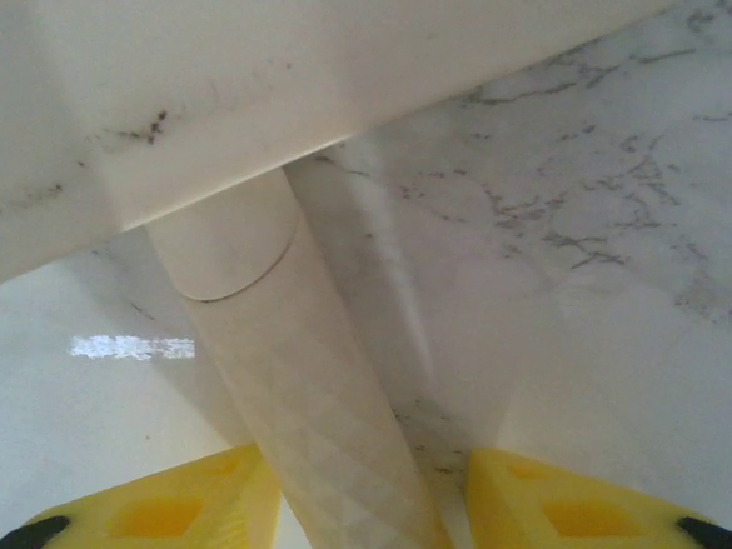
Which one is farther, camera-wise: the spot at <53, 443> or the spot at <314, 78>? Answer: The spot at <53, 443>
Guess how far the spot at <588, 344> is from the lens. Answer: Approximately 8.3 centimeters
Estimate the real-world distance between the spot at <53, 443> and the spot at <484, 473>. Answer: Approximately 8.1 centimeters
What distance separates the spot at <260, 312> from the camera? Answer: Approximately 6.4 centimeters
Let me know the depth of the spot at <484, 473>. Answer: Approximately 8.0 centimeters
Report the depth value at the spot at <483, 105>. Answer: Approximately 7.2 centimeters
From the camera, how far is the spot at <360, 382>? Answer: Approximately 7.2 centimeters
